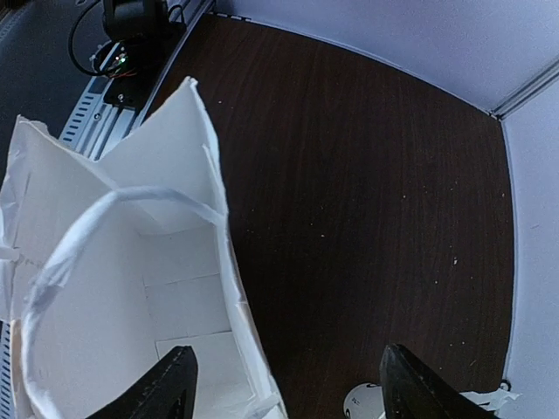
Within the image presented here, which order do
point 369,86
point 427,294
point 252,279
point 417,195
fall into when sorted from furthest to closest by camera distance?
point 369,86 > point 417,195 > point 427,294 > point 252,279

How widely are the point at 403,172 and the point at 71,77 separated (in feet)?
1.916

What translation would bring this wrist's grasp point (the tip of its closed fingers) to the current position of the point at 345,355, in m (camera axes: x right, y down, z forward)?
(0.080, 0.143, 0.263)

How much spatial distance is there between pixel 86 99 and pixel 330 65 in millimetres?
418

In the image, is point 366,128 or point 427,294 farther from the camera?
point 366,128

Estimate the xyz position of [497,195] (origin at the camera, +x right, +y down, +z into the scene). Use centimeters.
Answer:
(43.1, -2.3, 49.1)

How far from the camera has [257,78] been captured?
0.445 m

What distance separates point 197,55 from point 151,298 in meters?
0.382

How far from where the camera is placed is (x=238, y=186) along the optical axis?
39.0 cm

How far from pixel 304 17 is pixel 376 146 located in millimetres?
310

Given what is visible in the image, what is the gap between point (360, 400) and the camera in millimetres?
302

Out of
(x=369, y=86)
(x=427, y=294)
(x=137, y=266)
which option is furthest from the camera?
(x=369, y=86)

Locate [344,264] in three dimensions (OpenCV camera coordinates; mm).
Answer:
(82, 76, 389)

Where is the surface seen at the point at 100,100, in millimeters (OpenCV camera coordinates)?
(-287, -166, 380)

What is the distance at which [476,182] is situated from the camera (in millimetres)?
485

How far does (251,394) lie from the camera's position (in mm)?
317

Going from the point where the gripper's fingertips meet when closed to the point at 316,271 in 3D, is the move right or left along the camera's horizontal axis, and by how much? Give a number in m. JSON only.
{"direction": "right", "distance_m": 0.041}

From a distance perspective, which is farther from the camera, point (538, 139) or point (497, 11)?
point (538, 139)

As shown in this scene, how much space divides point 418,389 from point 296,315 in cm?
31.0

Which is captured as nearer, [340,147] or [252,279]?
[252,279]

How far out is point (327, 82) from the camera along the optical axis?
0.471m

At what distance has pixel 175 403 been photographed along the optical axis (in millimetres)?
72

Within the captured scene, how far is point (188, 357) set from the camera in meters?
0.085

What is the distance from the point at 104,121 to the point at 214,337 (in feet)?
1.118

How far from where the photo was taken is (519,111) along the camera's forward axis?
53.1 centimetres

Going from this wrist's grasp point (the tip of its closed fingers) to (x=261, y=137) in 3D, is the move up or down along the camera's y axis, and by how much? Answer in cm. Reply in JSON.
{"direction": "up", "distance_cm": 15.5}

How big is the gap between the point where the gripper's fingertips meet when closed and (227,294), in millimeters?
255
